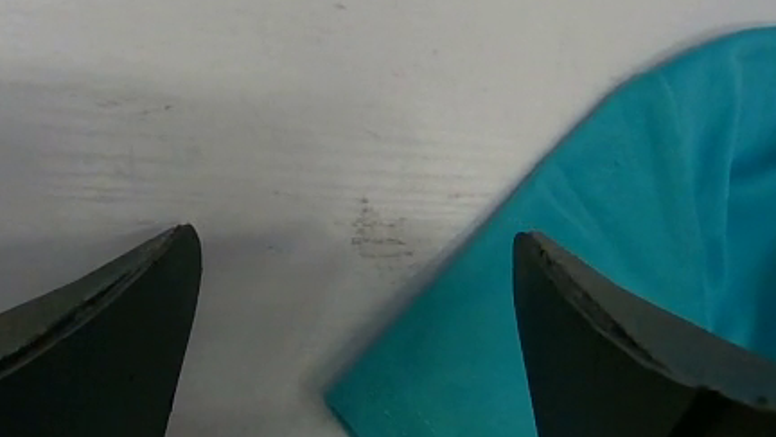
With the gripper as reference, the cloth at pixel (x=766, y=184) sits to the right.
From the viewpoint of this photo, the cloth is 24.1 cm away.
